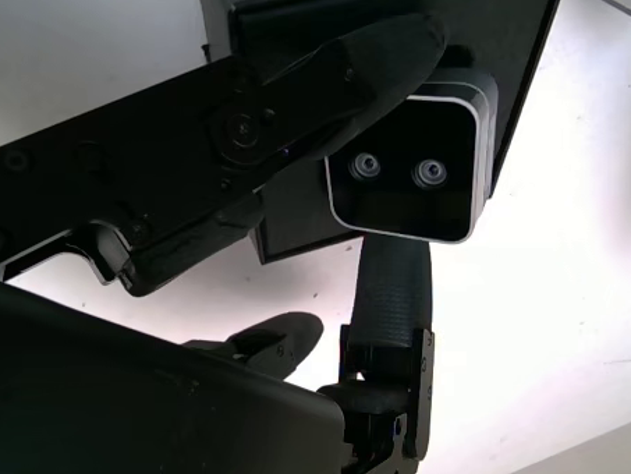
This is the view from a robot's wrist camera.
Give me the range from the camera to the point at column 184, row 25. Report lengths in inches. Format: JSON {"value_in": 6.1}
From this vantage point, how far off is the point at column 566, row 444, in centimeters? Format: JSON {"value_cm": 63.6}
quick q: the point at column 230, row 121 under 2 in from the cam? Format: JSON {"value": false}
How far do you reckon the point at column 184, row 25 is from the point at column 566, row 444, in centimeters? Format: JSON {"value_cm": 65.7}
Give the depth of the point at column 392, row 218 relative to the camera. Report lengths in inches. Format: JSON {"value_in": 5.7}
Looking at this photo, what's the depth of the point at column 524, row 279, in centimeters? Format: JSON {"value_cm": 32.6}
